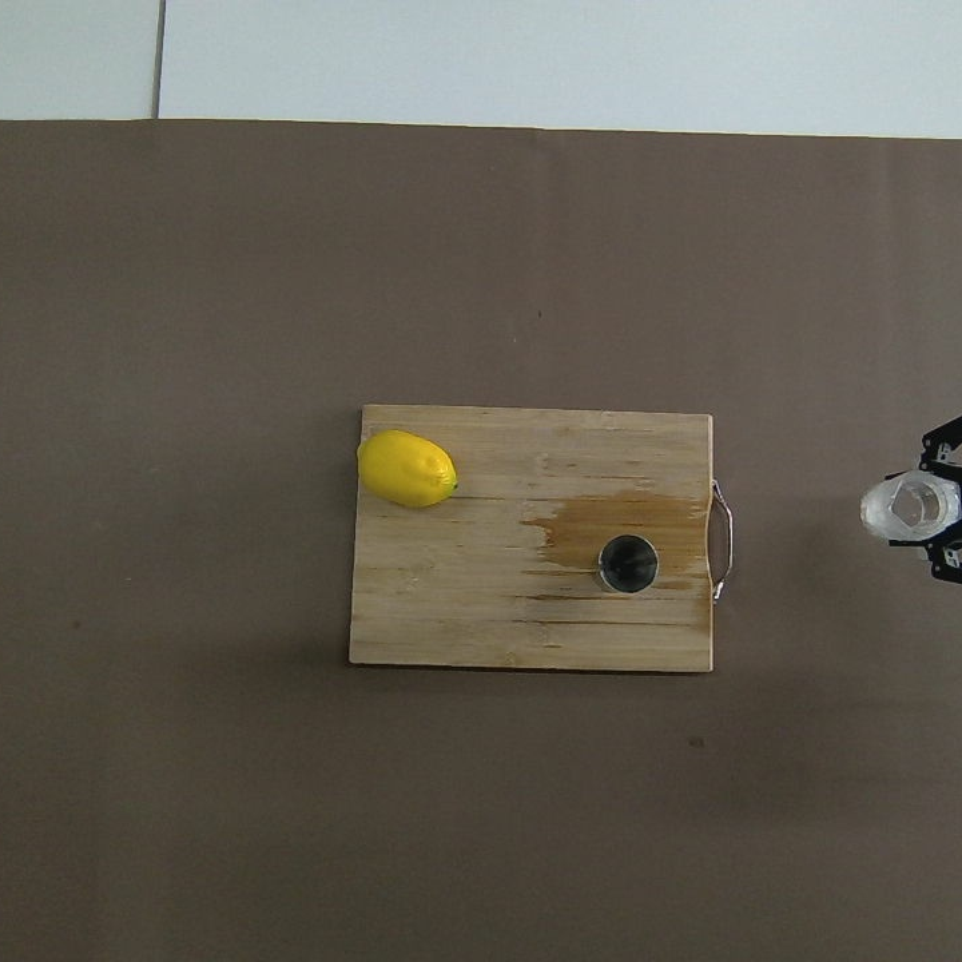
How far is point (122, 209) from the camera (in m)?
0.919
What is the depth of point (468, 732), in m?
0.850
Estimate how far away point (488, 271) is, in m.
0.909
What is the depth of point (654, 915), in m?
0.825
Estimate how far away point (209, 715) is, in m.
0.848
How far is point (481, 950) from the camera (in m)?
0.820
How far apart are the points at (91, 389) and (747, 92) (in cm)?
72.0
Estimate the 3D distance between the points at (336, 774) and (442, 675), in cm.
13.3
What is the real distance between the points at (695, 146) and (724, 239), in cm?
10.2
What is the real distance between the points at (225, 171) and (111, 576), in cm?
41.7
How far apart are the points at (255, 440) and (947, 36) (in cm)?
82.5
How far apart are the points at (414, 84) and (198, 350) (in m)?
0.350
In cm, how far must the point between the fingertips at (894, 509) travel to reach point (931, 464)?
6.1
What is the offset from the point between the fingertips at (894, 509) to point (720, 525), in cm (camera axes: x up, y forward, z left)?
-1.8, 7.7, 13.5
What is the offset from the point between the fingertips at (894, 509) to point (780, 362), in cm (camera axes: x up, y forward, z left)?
14.1, 10.5, 7.1
